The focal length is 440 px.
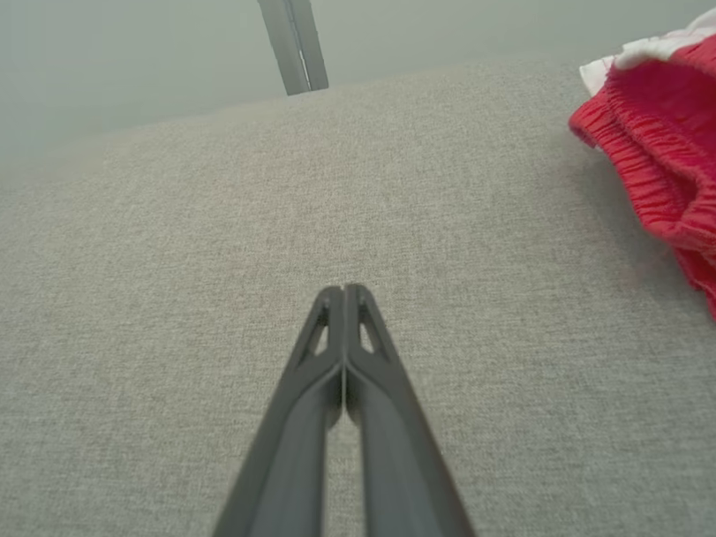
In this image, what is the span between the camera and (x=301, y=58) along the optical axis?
0.682 metres

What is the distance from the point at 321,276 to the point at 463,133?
138mm

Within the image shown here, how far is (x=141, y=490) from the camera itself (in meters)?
0.158

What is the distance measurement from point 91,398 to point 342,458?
118mm

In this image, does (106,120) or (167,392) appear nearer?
(167,392)

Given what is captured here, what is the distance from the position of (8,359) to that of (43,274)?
0.063 metres

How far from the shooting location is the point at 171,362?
191mm

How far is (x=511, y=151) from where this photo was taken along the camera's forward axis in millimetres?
253

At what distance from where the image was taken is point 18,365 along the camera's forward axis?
206 millimetres

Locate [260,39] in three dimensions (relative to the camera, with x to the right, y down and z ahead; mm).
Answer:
(-150, -352, 652)

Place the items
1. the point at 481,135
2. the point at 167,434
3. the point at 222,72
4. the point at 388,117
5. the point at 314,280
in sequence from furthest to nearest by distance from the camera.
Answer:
the point at 222,72 > the point at 388,117 > the point at 481,135 > the point at 314,280 > the point at 167,434

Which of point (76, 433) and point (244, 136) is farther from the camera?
point (244, 136)

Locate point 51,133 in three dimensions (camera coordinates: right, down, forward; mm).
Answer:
(-568, -250, 757)

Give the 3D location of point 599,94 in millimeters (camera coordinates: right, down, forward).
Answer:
(108, -78, 200)

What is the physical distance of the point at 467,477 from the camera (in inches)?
5.68

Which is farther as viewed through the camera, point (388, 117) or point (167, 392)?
point (388, 117)

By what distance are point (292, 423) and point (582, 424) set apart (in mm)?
120

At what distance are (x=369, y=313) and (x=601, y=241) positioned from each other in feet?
0.478

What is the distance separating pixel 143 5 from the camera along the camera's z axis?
0.613 m

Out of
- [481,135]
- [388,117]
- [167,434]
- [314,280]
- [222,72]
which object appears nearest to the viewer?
[167,434]

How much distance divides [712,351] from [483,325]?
0.077 m

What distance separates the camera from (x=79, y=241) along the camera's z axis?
0.270 metres

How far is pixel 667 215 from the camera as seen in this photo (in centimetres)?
16.2
